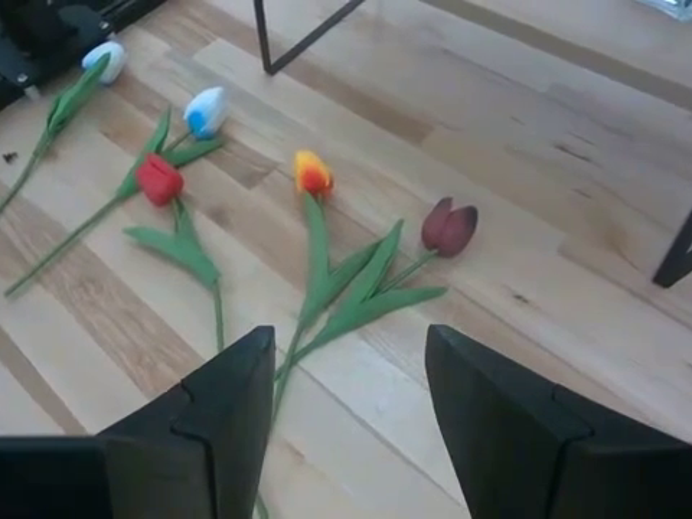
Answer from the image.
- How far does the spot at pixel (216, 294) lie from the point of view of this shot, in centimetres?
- Approximately 36.5 cm.
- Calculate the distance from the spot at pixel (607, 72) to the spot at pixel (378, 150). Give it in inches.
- 7.8 in or so.
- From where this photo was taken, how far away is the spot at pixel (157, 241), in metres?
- Estimated at 0.378 m.
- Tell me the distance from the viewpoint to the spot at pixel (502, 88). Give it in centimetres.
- 47.5 cm or so.
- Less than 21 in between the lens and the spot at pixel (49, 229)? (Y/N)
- Y
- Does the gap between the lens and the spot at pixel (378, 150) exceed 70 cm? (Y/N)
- N
